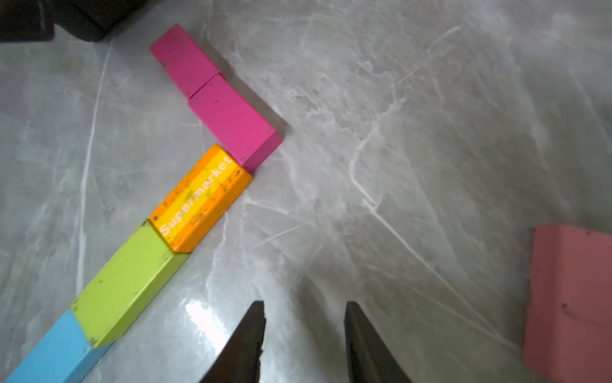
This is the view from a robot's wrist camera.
Query: Does the TCP fall short of the green block located at (x=129, y=281) after 40 mm along its heading?
Result: No.
Query: What move do the gripper fingers need, in their own frame, to reach the orange block located at (x=198, y=199)? Use millimetres.
Result: Left 62 mm, then up 28 mm, then forward 46 mm.
Query: hand lined up w/ the green block located at (x=129, y=281) to within 40 mm?
Result: No.
Query: left or right of the jaws: the blue block located at (x=49, y=351)
Result: Left.
Query: how far is the blue block located at (x=49, y=351) in front of gripper along the direction its pointing
Use millimetres.
Result: 5 mm.
